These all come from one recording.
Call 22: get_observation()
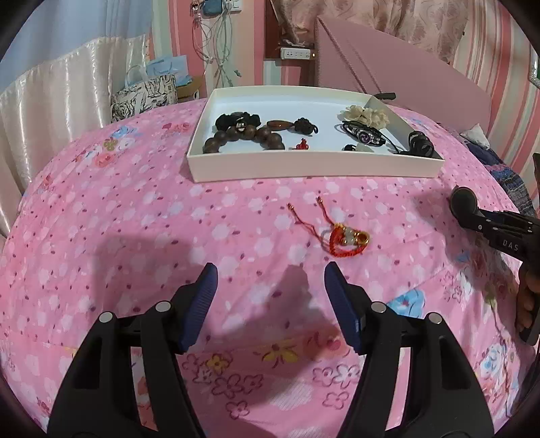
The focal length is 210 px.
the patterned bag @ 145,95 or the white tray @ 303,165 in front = The white tray
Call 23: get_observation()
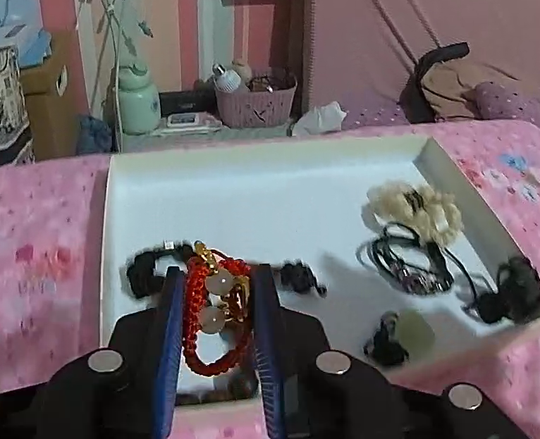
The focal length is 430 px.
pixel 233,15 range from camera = 96.6 cm
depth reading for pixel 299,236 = 36.5 cm
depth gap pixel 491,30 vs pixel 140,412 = 98.8 cm
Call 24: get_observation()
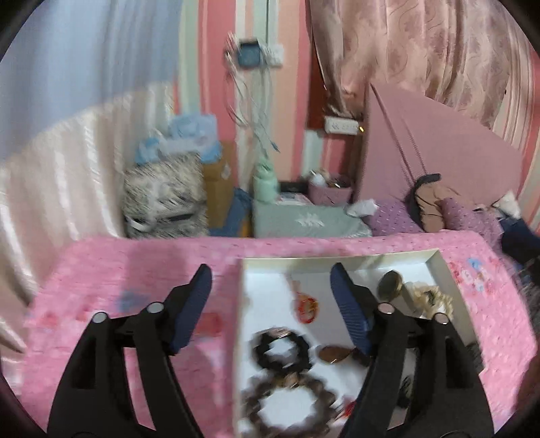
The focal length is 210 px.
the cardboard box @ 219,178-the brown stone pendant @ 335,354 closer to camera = The brown stone pendant
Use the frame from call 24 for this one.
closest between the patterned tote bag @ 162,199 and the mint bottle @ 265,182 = The patterned tote bag
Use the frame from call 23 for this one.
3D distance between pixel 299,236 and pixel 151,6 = 78.0 cm
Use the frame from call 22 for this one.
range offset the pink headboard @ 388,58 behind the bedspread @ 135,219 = 56.5 cm
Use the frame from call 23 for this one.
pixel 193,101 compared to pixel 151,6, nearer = Pixel 151,6
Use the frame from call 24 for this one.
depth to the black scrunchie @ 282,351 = 19.6 cm
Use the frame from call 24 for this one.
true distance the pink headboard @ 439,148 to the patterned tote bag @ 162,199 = 117.6 cm
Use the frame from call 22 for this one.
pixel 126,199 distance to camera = 18.8 cm
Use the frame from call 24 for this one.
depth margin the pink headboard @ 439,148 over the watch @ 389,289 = 50.5 cm
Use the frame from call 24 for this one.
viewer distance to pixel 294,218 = 85.0 cm
